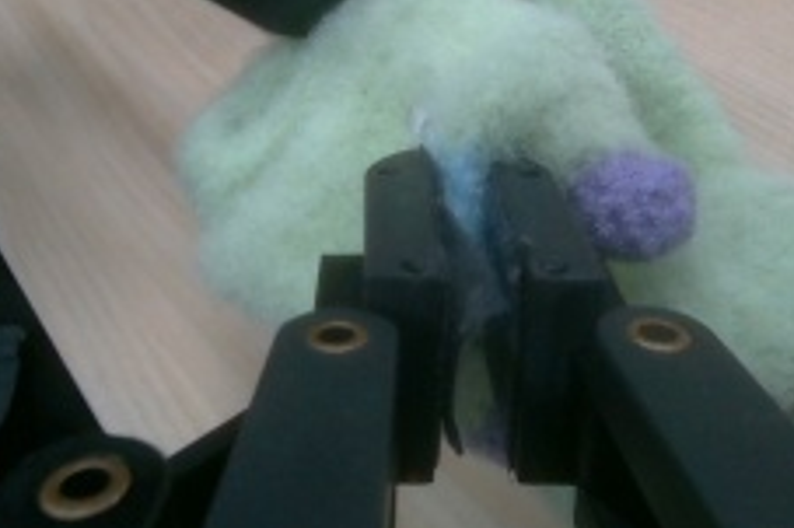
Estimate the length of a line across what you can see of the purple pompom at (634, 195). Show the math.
Physical size ≈ 1.3 cm
Endpoints: (634, 152), (634, 257)
Size in pixels = 257 - 152 = 105 px
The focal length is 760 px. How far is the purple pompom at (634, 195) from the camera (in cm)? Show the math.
Distance from the camera = focal length × physical size / size in pixels = 760 × 1.3 / 105 = 9.4 cm
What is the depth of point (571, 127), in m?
0.10
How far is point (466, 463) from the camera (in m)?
0.15
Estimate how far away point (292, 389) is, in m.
0.06
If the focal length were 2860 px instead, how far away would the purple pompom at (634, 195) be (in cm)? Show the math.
Distance from the camera = focal length × physical size / size in pixels = 2860 × 1.3 / 105 = 35.4 cm
